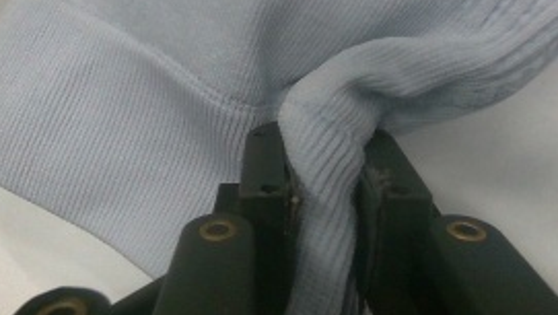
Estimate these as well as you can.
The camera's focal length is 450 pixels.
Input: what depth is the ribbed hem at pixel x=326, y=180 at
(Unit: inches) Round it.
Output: about 3 in
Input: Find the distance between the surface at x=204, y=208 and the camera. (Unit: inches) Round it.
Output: about 5 in
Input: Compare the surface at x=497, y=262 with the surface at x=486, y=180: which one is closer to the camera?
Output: the surface at x=497, y=262
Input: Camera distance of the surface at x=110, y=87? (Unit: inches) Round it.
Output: about 5 in
